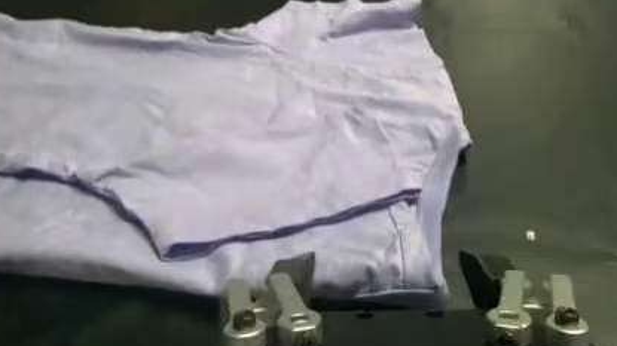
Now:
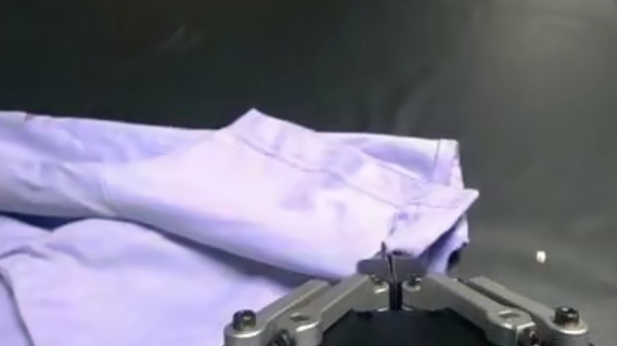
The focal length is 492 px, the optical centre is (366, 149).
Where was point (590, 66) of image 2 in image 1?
[546, 71]
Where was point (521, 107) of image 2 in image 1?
[490, 111]
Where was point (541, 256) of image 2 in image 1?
[531, 235]
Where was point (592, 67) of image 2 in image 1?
[548, 72]
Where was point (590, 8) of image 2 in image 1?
[538, 24]
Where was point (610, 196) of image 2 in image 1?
[582, 177]
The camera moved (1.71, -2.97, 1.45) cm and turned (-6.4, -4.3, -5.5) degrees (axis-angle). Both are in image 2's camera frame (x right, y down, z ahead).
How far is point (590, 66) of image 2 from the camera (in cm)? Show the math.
Same point in image 1: (546, 71)
Lens distortion: small
Without the rotation = (546, 71) rotated by (6.4, 4.3, 5.5) degrees = (604, 31)
Shift in y = 31 − 66 = -35 px
Pixels from centre = 31 − 149 = -118 px
Depth = (focal length × move down − pixels from centre × move ahead) ÷ shift = (492 × (-2.97) − (-118) × 1.45) ÷ (-35) = (-1461.24 − (-171.1)) ÷ (-35) = -1290.14 ÷ (-35) = 36.9 cm
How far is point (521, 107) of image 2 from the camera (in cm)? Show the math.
Same point in image 1: (490, 111)
Lens distortion: small
Without the rotation = (490, 111) rotated by (6.4, 4.3, 5.5) degrees = (538, 68)
Shift in y = 68 − 107 = -39 px
Pixels from centre = 68 − 149 = -81 px
Depth = (focal length × move down − pixels from centre × move ahead) ÷ shift = (492 × (-2.97) − (-81) × 1.45) ÷ (-39) = (-1461.24 − (-117.45)) ÷ (-39) = -1343.79 ÷ (-39) = 34.5 cm
